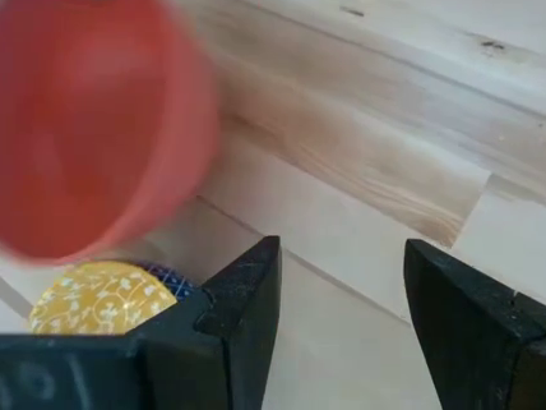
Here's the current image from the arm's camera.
Tell me how much farther the gripper must advance to line up with the yellow-patterned bowl at column 107, row 295. Answer in cm. Answer: 8.4 centimetres
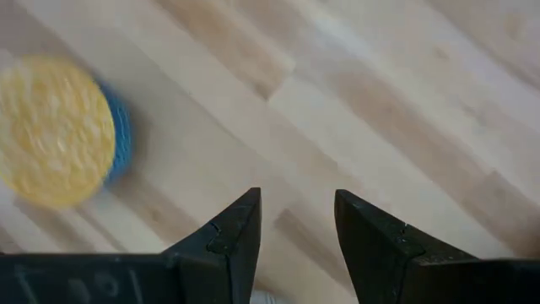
Tell me how much farther the gripper must advance to line up with the yellow-patterned bowl at column 56, row 125. Answer in cm. Answer: 12.7 centimetres
